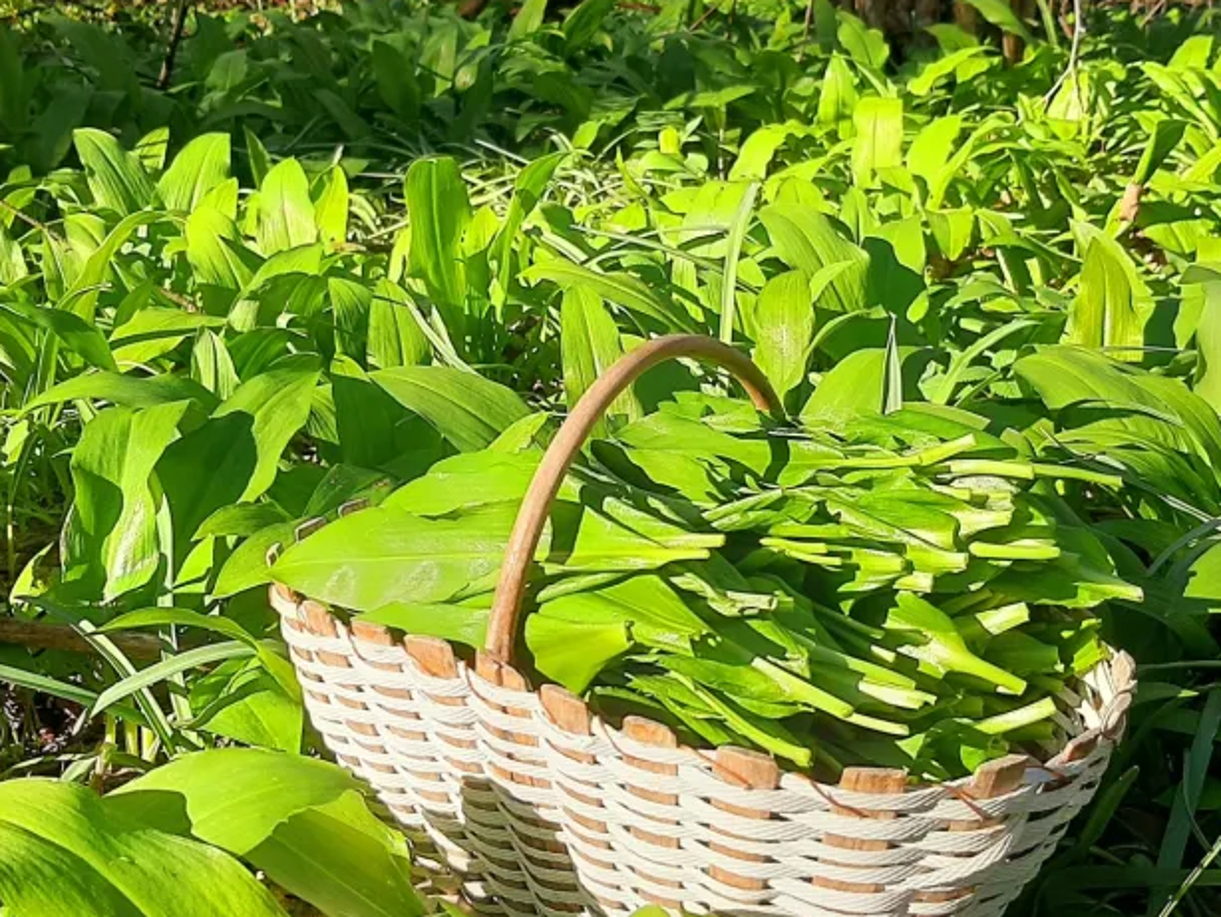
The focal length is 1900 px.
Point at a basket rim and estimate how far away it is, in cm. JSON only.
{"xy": [866, 778], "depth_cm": 56.0}
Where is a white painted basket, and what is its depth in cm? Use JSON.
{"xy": [677, 802], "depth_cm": 58.7}
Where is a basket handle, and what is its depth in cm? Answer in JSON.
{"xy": [573, 442], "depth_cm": 61.8}
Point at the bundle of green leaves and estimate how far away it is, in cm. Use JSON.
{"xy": [764, 579], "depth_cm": 65.6}
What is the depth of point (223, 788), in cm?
61.9
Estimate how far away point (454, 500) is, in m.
0.690
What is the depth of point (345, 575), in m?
0.658
